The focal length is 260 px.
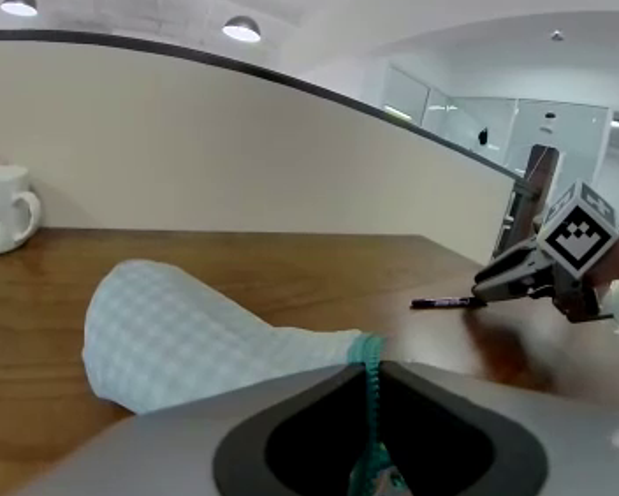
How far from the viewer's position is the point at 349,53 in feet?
9.268

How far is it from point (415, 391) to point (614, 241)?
27.9 centimetres

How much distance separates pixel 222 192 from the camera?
0.426 meters

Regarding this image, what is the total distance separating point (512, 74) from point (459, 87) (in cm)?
87.7

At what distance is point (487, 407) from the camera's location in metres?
0.058

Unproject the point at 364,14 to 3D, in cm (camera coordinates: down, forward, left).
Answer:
(-279.9, 248.8, -51.6)

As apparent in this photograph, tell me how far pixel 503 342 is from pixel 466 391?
10.05 inches

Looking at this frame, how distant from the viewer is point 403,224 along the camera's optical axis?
24.87 inches

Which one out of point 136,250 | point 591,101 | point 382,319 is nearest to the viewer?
point 382,319

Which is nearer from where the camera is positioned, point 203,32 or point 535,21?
point 535,21

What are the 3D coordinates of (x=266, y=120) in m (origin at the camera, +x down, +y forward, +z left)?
(-0.204, 0.411, 0.076)

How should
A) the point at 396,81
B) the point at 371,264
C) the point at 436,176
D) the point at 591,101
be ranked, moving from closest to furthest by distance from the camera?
the point at 371,264
the point at 436,176
the point at 591,101
the point at 396,81

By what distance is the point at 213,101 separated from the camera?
367 mm

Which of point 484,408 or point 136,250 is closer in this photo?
point 484,408

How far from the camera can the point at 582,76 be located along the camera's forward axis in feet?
5.540

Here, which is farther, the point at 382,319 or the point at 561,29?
the point at 561,29

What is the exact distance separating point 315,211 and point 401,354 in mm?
341

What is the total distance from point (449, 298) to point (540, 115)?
3.828 meters

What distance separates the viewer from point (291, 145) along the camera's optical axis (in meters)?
0.444

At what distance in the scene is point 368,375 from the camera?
0.099 meters

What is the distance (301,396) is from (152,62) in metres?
0.436

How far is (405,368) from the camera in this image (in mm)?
94

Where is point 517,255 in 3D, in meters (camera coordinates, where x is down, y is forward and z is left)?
(0.014, 0.292, -0.282)
